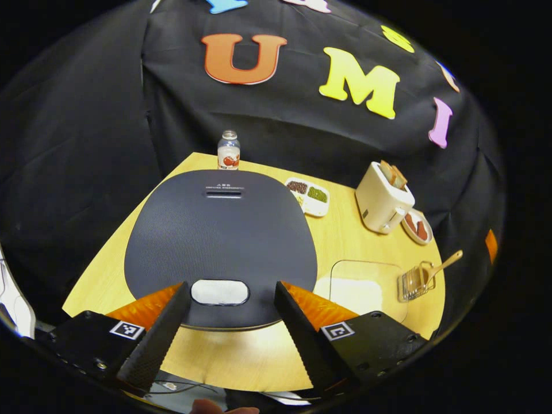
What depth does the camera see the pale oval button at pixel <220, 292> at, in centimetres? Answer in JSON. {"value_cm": 14.1}
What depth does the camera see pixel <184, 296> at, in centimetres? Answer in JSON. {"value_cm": 11.5}
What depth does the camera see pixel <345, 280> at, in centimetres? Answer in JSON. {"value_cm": 35.6}
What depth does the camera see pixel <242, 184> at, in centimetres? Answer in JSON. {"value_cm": 24.7}
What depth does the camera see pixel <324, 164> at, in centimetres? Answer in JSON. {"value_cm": 74.0}
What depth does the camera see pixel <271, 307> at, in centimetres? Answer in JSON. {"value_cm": 14.1}
